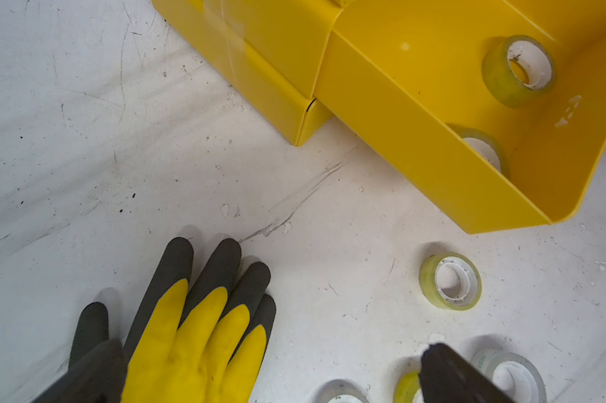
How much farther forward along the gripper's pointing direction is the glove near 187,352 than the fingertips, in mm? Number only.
78
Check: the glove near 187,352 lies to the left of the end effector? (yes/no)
Yes.
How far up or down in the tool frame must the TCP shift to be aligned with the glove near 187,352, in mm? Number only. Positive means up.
-104
